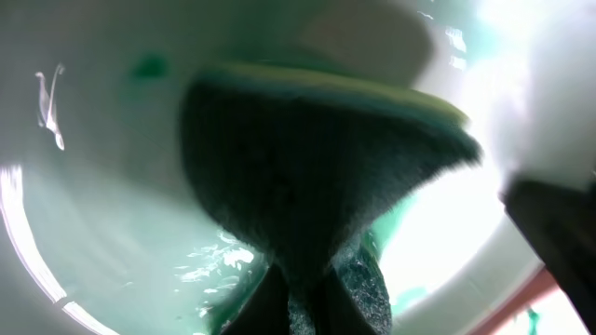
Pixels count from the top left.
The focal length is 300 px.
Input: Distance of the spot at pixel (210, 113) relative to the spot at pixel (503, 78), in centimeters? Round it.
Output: 9 centimeters
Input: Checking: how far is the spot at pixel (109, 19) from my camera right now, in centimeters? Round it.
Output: 6 centimeters
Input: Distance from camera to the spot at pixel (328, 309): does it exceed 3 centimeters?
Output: yes
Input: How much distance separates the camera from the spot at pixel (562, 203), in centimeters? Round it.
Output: 10 centimeters
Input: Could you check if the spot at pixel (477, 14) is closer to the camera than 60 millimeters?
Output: no
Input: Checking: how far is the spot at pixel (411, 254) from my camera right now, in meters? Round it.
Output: 0.13 meters
